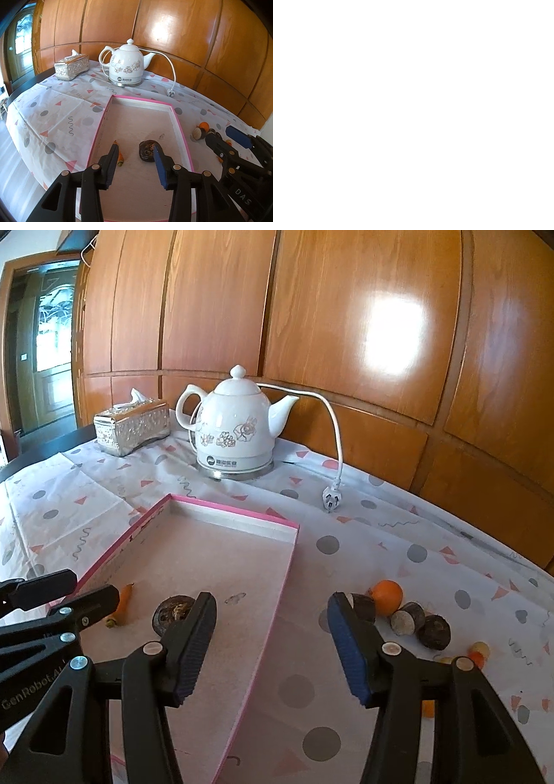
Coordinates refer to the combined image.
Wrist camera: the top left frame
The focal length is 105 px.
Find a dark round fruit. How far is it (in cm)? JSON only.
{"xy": [148, 150], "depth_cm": 18.6}
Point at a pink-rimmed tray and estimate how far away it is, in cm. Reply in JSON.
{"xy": [175, 119], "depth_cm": 26.8}
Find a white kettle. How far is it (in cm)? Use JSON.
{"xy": [126, 65], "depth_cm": 34.9}
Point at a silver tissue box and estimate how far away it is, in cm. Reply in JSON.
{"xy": [72, 68], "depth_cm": 37.9}
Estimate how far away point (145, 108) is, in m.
0.32
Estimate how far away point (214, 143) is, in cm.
9.9
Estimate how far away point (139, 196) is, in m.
0.14
